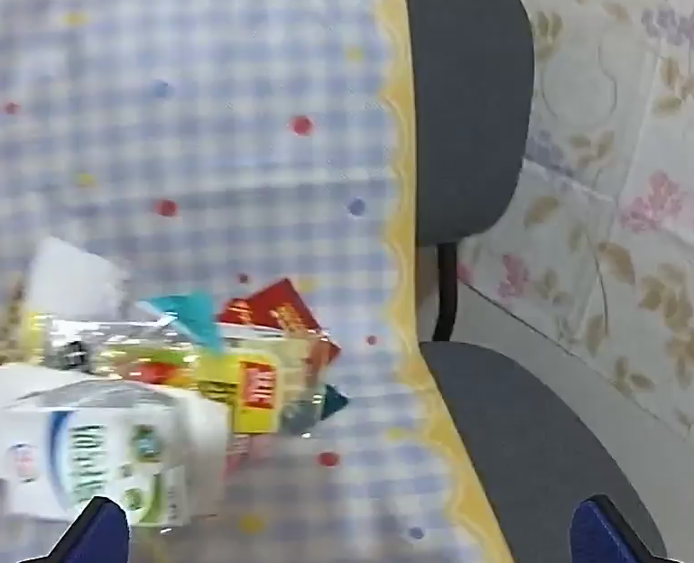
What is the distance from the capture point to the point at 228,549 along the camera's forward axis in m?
0.30

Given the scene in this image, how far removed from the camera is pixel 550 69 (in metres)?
0.51

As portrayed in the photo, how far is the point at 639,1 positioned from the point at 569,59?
0.10 m

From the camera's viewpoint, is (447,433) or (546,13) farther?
(546,13)

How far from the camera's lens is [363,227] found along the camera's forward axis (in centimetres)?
44.8

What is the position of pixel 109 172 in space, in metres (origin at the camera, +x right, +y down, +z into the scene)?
(-0.176, -0.085, 0.387)

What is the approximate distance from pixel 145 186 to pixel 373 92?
19.1 centimetres

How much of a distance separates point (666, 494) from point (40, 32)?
2.217 ft

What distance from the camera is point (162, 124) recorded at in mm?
393

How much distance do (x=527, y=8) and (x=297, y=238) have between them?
13.65 inches

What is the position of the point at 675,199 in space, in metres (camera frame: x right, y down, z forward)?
(0.283, -0.079, 0.421)

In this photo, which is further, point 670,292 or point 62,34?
point 670,292

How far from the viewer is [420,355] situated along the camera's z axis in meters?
0.49

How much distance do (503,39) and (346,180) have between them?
7.96 inches

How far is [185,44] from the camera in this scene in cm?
39.1

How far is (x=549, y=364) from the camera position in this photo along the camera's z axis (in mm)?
550

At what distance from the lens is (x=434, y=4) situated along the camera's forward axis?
1.453 feet

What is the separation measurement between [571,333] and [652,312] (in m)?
0.09

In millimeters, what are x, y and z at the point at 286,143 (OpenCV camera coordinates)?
(-46, -108, 421)

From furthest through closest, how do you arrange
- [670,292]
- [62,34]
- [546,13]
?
[546,13] → [670,292] → [62,34]

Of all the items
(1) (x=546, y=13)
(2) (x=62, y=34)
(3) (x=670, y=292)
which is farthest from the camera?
(1) (x=546, y=13)

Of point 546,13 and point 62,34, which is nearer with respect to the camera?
point 62,34

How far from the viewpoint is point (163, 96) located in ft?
1.28
